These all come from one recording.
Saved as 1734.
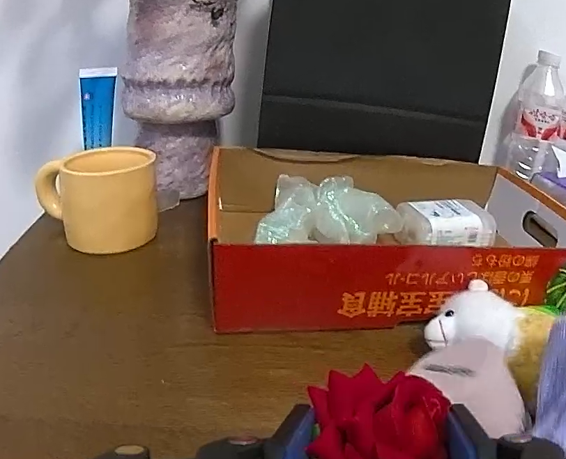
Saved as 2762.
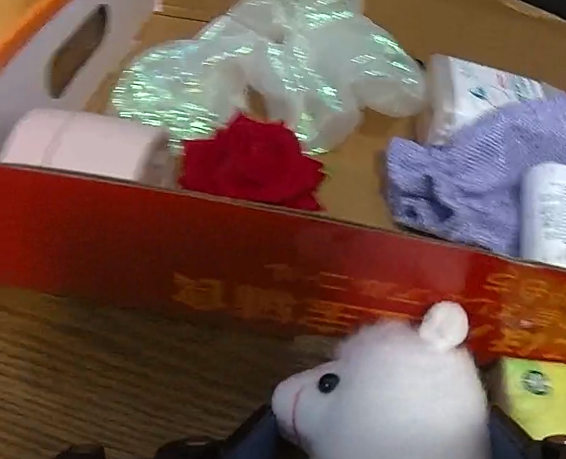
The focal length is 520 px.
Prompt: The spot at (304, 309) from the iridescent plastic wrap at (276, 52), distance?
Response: 12.5 cm

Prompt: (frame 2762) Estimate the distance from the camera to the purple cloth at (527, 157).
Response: 23.4 cm

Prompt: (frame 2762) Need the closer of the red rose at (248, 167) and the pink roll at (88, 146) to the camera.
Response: the pink roll

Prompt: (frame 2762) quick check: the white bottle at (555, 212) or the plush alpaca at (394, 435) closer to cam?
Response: the plush alpaca

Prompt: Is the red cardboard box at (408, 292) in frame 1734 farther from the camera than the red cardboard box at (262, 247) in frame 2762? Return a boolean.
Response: true

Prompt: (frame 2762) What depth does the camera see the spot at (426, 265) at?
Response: 14.3 cm

